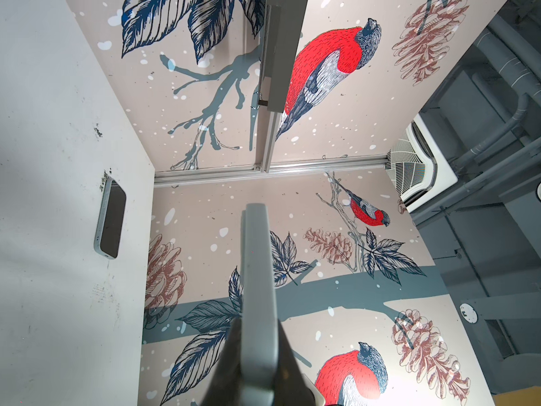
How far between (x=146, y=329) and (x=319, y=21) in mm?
878

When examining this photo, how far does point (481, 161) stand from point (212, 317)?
2461 mm

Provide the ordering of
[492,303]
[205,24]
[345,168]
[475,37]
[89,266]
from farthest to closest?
[492,303] → [345,168] → [475,37] → [205,24] → [89,266]

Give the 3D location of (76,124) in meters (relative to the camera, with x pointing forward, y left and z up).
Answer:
(0.375, 0.341, 0.130)

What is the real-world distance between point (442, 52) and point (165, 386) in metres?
1.13

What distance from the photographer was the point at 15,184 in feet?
0.82

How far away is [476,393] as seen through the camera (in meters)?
0.68

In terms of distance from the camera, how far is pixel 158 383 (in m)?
0.60

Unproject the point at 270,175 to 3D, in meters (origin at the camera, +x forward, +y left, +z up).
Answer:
(0.925, 0.004, 0.104)

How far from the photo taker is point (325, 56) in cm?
59.1

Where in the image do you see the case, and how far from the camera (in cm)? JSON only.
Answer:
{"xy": [256, 280], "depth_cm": 7.9}

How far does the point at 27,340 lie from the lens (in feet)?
0.83

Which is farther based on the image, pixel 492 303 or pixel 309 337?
pixel 492 303

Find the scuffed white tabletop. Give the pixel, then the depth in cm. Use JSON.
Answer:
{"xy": [19, 176], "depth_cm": 25.7}

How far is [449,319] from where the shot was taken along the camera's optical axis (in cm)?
75.0

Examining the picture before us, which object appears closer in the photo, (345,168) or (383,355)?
(383,355)

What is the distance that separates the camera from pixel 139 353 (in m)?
0.56

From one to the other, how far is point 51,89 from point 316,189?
79.7 cm

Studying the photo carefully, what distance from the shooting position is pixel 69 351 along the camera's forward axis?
320mm
